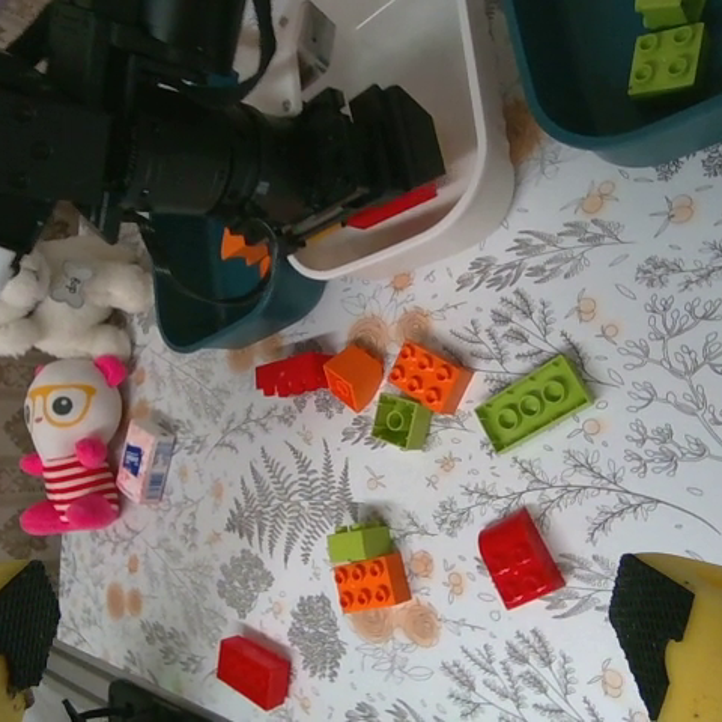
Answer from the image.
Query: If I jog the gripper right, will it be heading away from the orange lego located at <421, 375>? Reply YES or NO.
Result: NO
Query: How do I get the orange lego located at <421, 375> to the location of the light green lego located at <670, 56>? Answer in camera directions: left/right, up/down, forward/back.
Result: 4.6 inches to the right, 6.6 inches up, 3.3 inches back
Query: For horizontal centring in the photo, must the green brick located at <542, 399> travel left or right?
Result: left
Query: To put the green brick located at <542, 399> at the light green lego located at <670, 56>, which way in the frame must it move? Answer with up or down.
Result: up
